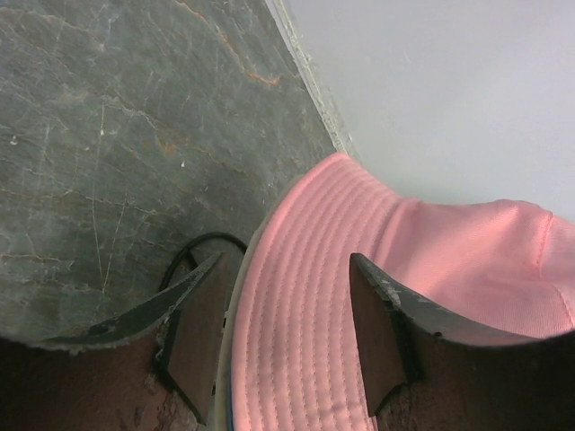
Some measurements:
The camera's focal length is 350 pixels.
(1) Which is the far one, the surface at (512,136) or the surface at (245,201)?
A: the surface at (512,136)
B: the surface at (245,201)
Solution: A: the surface at (512,136)
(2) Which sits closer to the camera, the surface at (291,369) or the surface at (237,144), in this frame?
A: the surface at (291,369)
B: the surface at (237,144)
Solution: A: the surface at (291,369)
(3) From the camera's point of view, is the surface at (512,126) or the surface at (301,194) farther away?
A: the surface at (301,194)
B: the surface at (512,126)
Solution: B: the surface at (512,126)
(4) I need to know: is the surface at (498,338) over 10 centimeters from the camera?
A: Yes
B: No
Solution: B: No
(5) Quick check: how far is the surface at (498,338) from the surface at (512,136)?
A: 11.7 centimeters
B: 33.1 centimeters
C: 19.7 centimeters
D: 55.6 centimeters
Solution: D: 55.6 centimeters
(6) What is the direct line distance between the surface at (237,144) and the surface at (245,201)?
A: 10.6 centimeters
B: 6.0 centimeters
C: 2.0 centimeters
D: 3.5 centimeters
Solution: B: 6.0 centimeters
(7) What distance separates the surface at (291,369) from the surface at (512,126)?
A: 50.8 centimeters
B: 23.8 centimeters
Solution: A: 50.8 centimeters
